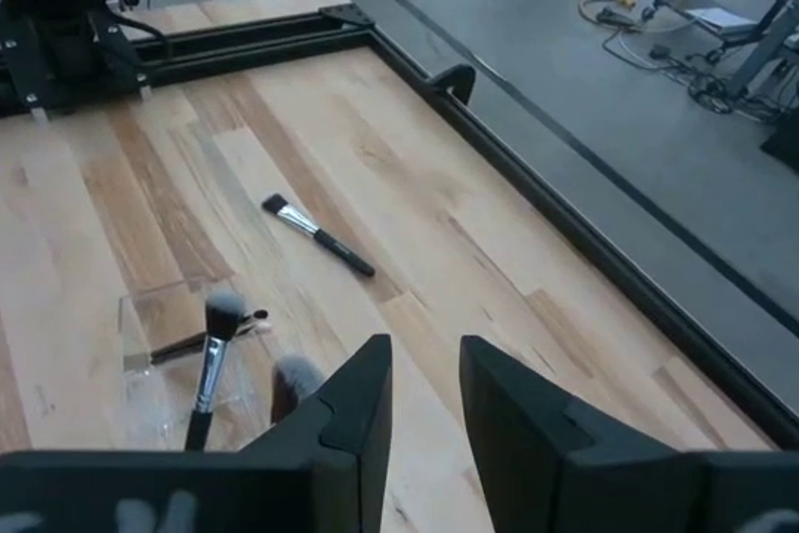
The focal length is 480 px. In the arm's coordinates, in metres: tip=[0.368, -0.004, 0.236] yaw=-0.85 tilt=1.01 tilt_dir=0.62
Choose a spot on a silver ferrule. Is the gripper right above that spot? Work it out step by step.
Silver ferrule: at (216, 347)
Spot straight below the gripper: (336, 527)
Error right in the image ≈ -0.078 m
Error up in the image ≈ 0.071 m
Image right, in the arm's axes = (cos(yaw), sin(yaw)) = (cos(-0.85), sin(-0.85)) = (0.660, -0.751)
Image up, in the arm's axes = (-sin(yaw), cos(yaw)) = (0.751, 0.660)
Move = error right · image right + error up · image up = -0.078 · (0.660, -0.751) + 0.071 · (0.751, 0.660) = (0.002, 0.105) m
Goal = tip + move = (0.368, -0.004) + (0.002, 0.105) = (0.370, 0.101) m
Distance to move = √(0.002² + 0.105²) = 0.105 m
Lined up (within 0.02 m)? 0.105 ≥ 0.02, so no
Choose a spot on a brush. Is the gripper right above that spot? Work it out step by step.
Brush: at (275, 205)
Spot straight below the gripper: (336, 527)
Error right in the image ≈ -0.073 m
Error up in the image ≈ 0.269 m
Image right, in the arm's axes = (cos(yaw), sin(yaw)) = (cos(-0.85), sin(-0.85)) = (0.660, -0.751)
Image up, in the arm's axes = (-sin(yaw), cos(yaw)) = (0.751, 0.660)
Move = error right · image right + error up · image up = -0.073 · (0.660, -0.751) + 0.269 · (0.751, 0.660) = (0.154, 0.232) m
Goal = tip + move = (0.368, -0.004) + (0.154, 0.232) = (0.522, 0.228) m
Distance to move = √(0.154² + 0.232²) = 0.278 m
Lined up (within 0.02 m)? 0.278 ≥ 0.02, so no
